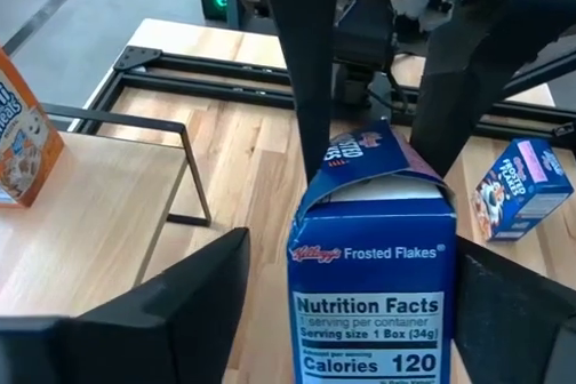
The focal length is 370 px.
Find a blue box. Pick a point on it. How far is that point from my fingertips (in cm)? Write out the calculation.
Where the fingertips would meet: at (344, 246), depth ≈ 11.0 cm
Blue box: at (525, 188), depth ≈ 40.1 cm
Ahead = object depth - fingertip depth = 40.1 - 11.0 = 29.1 cm
Right of the fingertips ≈ 22.4 cm
Down from the fingertips ≈ -1.2 cm
Total distance = √(ahead² + right² + down²) = √(29.1² + 22.4² + (-1.2)²) = 36.7 cm
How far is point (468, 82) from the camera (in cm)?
11.2
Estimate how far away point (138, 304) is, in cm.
6.2
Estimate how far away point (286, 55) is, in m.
0.108
